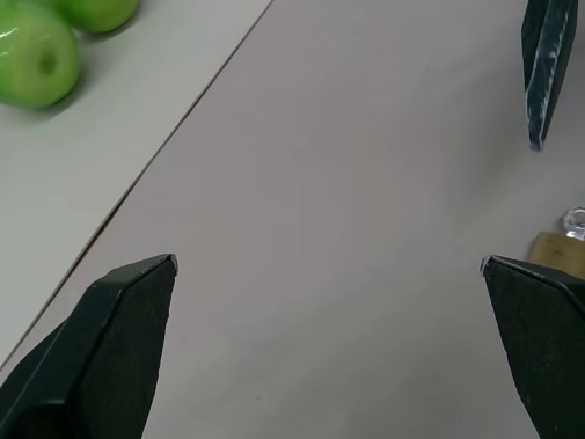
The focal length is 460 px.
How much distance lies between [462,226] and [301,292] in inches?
2.85

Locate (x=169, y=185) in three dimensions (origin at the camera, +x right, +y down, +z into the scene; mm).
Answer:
(-66, -18, 247)

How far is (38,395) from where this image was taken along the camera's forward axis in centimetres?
5.6

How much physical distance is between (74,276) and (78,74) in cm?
15.2

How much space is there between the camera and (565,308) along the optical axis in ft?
0.240

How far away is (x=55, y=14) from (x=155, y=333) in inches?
10.78

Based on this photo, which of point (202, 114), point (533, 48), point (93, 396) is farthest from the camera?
point (202, 114)

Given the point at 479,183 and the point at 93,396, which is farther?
the point at 479,183

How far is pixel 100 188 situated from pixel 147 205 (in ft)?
0.115

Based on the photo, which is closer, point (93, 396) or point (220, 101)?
point (93, 396)

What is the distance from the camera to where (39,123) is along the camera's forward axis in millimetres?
307

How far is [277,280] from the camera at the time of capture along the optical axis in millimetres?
195

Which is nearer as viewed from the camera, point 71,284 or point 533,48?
point 533,48

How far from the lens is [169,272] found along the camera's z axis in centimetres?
10.1

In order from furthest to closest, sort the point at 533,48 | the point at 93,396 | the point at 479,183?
1. the point at 479,183
2. the point at 533,48
3. the point at 93,396

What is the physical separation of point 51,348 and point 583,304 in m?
0.081

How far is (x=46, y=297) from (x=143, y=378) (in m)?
0.173

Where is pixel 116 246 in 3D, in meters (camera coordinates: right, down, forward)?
(-0.090, 0.014, 0.232)

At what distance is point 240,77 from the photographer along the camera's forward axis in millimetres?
286

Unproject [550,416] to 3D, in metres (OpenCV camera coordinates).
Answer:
(0.045, 0.034, 0.077)

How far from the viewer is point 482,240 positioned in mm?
184

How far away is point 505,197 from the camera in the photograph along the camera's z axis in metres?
0.191

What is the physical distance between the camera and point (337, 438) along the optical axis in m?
0.151
